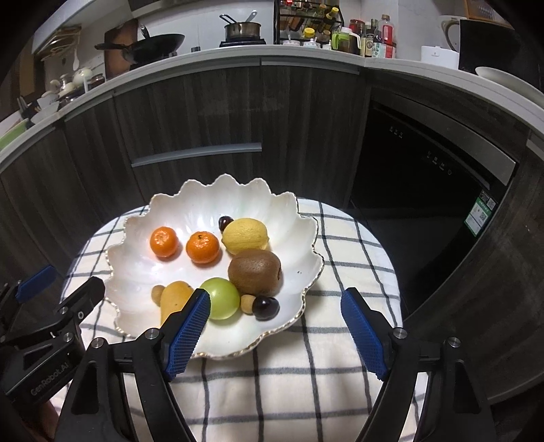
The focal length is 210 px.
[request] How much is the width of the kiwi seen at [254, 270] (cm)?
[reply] 6.0 cm.
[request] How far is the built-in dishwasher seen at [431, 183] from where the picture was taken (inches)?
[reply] 15.7 in.
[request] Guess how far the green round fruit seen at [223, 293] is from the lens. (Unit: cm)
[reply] 21.1 cm.
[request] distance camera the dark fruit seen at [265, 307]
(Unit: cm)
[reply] 21.3 cm.
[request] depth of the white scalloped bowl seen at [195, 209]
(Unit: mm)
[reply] 337 mm.
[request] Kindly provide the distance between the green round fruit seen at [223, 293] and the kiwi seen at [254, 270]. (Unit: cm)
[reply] 4.2 cm.
